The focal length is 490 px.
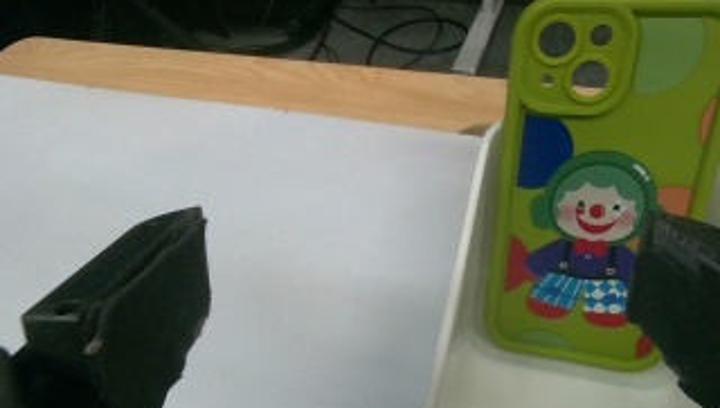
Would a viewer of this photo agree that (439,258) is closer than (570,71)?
No

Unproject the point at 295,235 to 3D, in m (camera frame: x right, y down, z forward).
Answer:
(-0.039, 0.019, 0.297)

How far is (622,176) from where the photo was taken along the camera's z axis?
18.4cm

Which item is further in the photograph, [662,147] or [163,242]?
[662,147]

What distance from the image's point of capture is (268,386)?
0.775 feet

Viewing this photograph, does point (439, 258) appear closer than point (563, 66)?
No

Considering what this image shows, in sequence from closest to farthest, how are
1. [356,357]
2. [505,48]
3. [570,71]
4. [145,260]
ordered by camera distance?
1. [145,260]
2. [570,71]
3. [356,357]
4. [505,48]

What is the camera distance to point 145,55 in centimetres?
50.8

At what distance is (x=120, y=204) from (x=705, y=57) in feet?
1.09

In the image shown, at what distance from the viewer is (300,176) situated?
33.0cm

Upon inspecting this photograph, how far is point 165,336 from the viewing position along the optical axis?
67 millimetres

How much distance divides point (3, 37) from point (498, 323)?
1.43 m

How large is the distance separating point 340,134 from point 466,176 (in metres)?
0.10

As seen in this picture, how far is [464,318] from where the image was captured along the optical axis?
22.4 centimetres

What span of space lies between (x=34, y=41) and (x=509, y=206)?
0.59 metres

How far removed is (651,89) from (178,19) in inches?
63.83

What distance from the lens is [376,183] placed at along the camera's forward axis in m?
0.32

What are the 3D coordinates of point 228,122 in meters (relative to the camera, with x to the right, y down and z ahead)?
(-0.102, -0.063, 0.381)

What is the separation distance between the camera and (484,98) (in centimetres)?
39.6

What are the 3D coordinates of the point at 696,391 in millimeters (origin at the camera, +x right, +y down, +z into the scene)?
(54, 30, 77)

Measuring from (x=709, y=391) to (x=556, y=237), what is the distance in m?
0.13

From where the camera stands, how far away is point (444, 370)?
0.455 feet

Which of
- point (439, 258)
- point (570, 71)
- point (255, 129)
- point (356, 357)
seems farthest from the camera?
point (255, 129)
